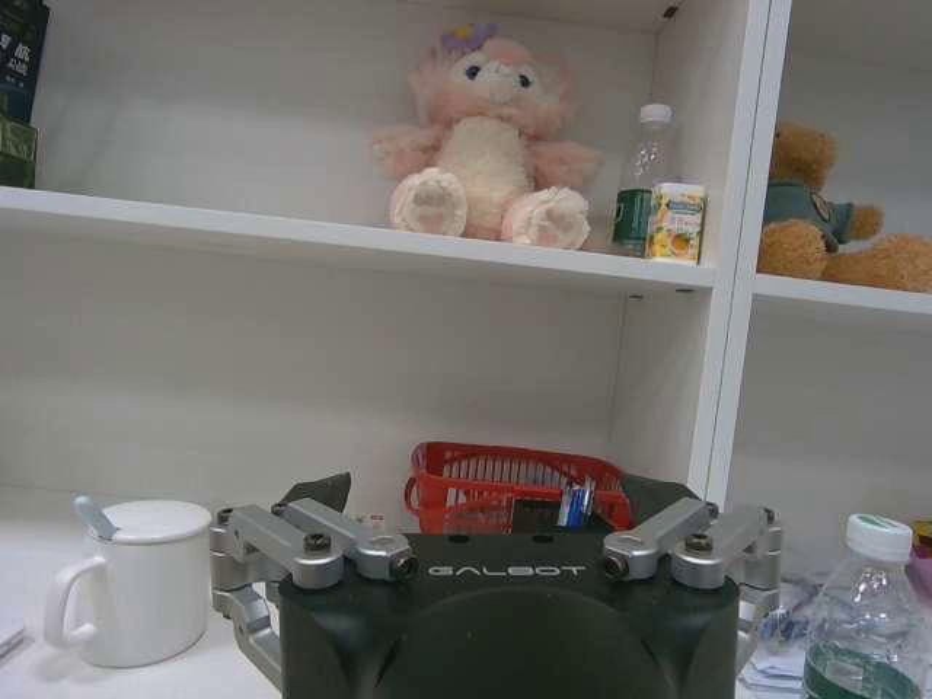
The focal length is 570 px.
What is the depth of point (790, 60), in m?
0.736
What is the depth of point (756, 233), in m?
0.510
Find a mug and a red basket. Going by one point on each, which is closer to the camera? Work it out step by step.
Mug: pixel (134, 580), depth ≈ 40.3 cm
Red basket: pixel (517, 490), depth ≈ 56.2 cm
Comparison: 40.3 < 56.2
Closer: mug
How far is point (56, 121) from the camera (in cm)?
71.1
